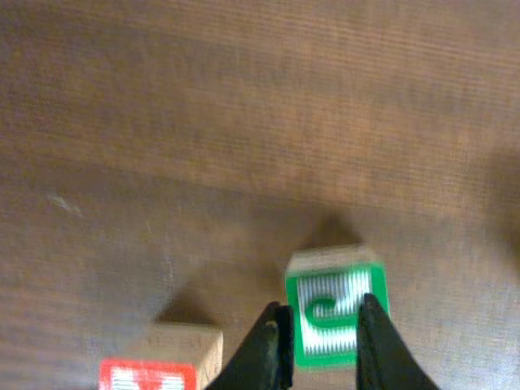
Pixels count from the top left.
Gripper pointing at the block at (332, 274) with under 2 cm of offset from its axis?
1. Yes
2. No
1
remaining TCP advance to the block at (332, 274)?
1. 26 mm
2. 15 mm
2
